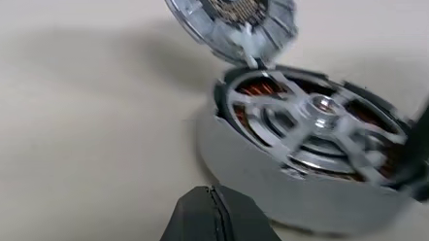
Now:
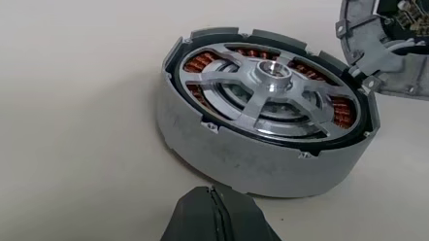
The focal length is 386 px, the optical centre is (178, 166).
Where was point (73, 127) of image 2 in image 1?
[100, 156]
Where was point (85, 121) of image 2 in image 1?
[113, 151]
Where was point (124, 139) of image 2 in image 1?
[150, 170]
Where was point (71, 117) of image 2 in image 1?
[99, 146]
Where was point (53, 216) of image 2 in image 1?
out of view
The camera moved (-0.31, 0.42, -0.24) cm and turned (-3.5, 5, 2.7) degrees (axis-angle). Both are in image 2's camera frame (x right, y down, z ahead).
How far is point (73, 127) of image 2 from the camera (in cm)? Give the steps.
In image 1: (100, 156)
Lens distortion: small
Corrected for the turn = (100, 156) rotated by (3.5, -5, -2.7) degrees = (63, 136)
Shift in x = 63 - 73 = -10 px
Pixels from centre = 63 - 178 = -115 px
Depth = (focal length · move right - pixels from centre · move ahead) / shift = (386 · (-0.31) - (-115) · (-0.24)) / (-10) = (-119.66 - 27.6) / (-10) = -147.26 / (-10) = 14.7 cm
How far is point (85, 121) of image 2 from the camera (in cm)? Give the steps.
In image 1: (113, 151)
Lens distortion: small
Corrected for the turn = (113, 151) rotated by (3.5, -5, -2.7) degrees = (76, 131)
Shift in y = 131 - 121 = 10 px
Pixels from centre = 131 - 166 = -35 px
Depth = (focal length · move down - pixels from centre · move ahead) / shift = (386 · 0.42 - (-35) · (-0.24)) / 10 = (162.12 - 8.4) / 10 = 153.72 / 10 = 15.4 cm
